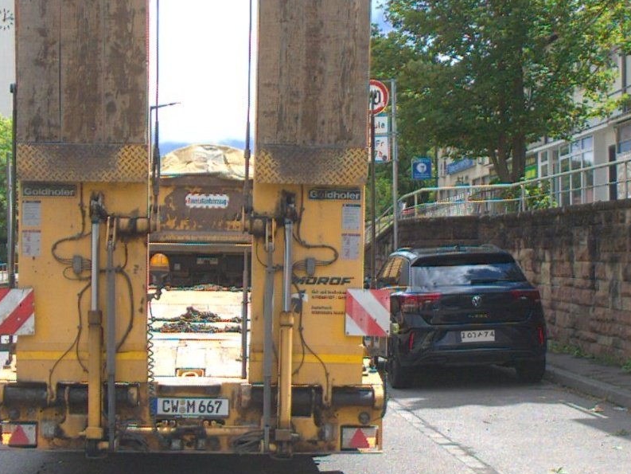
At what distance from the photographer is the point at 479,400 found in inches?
532

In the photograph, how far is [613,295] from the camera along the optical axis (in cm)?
1554

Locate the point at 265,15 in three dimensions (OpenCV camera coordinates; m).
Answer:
(-0.31, -1.31, 8.01)

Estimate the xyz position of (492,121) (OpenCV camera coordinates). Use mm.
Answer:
(3432, -2135, 25359)

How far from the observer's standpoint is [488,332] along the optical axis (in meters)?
14.5

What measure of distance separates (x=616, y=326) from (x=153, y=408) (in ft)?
28.0

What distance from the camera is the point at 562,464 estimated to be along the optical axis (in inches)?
372

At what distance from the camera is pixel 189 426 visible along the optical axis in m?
8.31

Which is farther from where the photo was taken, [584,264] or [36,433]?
[584,264]

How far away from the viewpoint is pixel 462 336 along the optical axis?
1451 cm

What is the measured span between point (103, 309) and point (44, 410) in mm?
822

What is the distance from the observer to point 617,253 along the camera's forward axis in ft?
50.4

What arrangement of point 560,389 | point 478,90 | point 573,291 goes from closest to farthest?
1. point 560,389
2. point 573,291
3. point 478,90

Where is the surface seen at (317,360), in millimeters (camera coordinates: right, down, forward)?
(7, 755, 8277)

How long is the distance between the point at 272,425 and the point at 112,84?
2.29 m

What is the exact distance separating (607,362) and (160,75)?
29.0ft

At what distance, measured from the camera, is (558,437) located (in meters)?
10.7

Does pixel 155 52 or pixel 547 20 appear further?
pixel 547 20

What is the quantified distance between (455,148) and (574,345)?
1047cm

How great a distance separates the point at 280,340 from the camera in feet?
26.7

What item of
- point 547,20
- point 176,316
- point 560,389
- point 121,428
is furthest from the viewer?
point 547,20

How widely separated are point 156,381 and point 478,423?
14.3 feet

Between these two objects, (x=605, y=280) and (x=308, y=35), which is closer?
(x=308, y=35)
